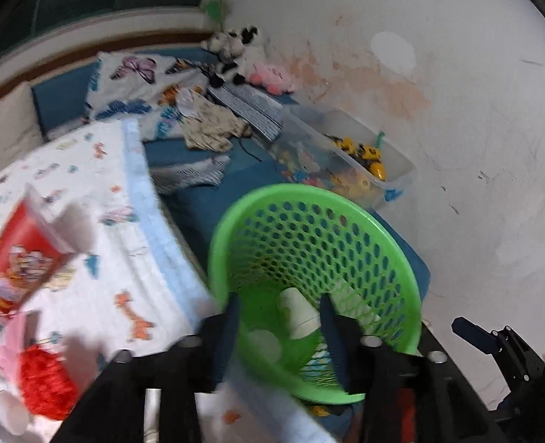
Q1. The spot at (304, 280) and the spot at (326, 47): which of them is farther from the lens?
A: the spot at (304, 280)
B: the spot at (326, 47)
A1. B

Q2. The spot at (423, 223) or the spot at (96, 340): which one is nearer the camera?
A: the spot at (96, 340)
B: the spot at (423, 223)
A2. A

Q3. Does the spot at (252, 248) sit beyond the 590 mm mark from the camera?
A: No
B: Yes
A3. A

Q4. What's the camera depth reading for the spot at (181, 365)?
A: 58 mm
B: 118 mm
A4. A

